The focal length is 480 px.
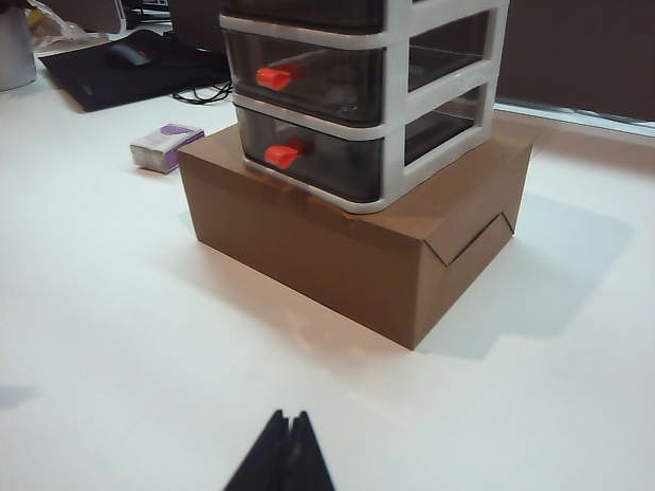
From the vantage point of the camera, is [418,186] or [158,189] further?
[158,189]

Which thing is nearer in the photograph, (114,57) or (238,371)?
(238,371)

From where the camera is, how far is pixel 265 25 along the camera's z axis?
0.892 ft

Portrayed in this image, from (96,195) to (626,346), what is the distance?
517 mm

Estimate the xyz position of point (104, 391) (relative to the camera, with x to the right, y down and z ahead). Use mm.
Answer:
(-142, 93, 312)

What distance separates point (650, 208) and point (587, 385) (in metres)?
0.252

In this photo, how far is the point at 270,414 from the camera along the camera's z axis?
11.43 inches

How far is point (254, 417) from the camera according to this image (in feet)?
0.948

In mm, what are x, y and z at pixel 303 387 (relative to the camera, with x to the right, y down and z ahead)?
(-15, 90, 305)

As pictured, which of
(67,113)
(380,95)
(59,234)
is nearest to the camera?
(380,95)

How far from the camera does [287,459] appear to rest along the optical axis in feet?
0.302

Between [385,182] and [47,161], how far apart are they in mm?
513

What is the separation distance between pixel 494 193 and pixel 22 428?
342 millimetres

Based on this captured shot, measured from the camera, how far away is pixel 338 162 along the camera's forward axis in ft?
0.947

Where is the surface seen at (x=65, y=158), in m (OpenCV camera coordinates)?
(-0.334, -0.111, 0.624)

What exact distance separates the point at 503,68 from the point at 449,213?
0.468 metres

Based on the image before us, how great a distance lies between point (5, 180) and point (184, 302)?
1.164 ft

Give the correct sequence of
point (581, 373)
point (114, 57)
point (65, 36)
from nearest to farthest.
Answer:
point (581, 373), point (114, 57), point (65, 36)

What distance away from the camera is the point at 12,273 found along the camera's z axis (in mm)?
422

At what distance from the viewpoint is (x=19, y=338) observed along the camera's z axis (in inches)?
14.01

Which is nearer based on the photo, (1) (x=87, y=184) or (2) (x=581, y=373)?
(2) (x=581, y=373)

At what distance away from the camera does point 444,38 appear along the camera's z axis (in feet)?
1.048

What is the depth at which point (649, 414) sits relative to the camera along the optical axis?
10.87 inches
